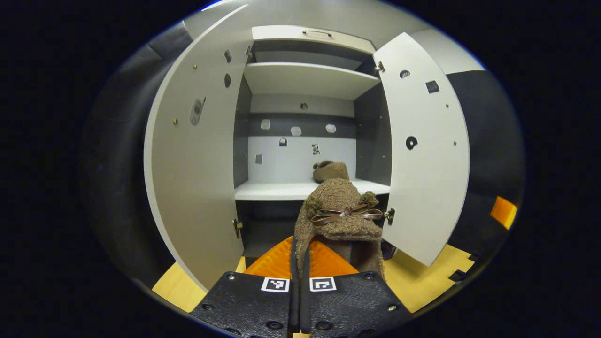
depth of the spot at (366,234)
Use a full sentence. Looking through the camera, the spot at (366,234) is about 11.4 cm away.
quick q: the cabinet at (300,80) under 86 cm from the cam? Yes
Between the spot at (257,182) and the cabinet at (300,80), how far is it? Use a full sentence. Measured point to point, the cabinet at (300,80) and the spot at (257,182) are 48.1 cm apart.
